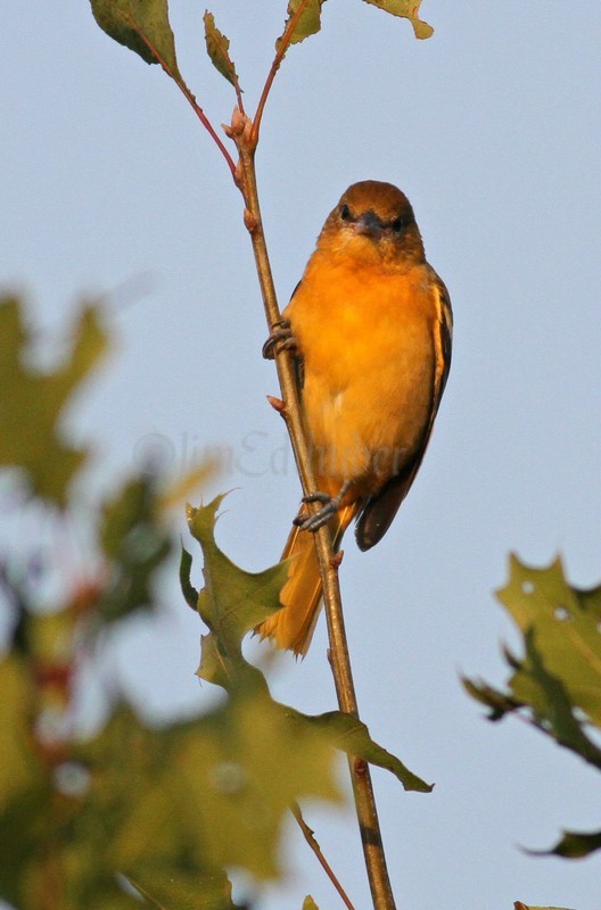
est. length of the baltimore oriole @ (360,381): 16.3 cm.
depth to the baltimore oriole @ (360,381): 64.4 cm.
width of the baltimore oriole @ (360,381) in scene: 6.2 cm.
